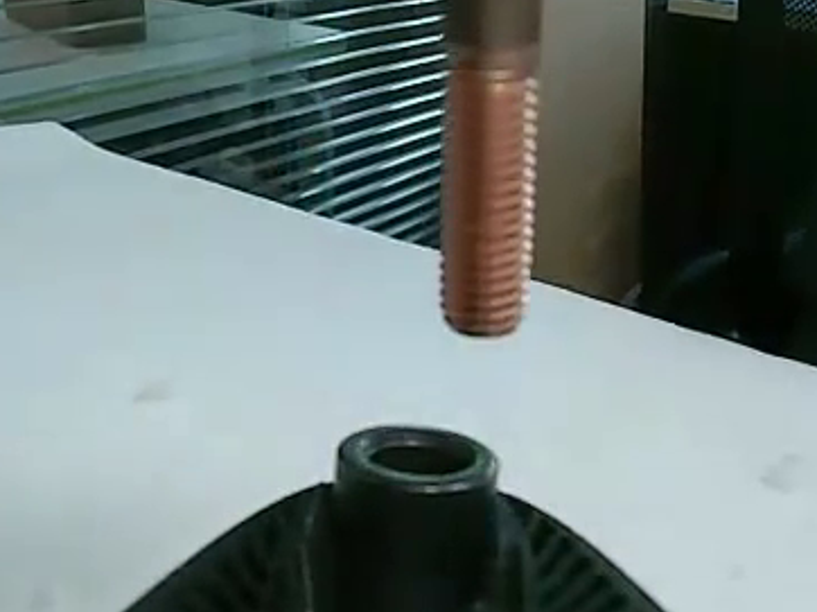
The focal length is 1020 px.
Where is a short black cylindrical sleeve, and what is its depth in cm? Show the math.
Location: (411, 608)
Endpoints: (335, 587), (475, 600)
Size in the image = sqrt((475 - 335)^2 + (600 - 587)^2) = 141 px
Physical size: about 1.6 cm
Depth = focal length * physical size / size in the image = 1020 * 1.6 / 141 = 11.6 cm
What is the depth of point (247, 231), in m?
0.576
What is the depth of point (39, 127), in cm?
72.9
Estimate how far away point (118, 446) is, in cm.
38.1
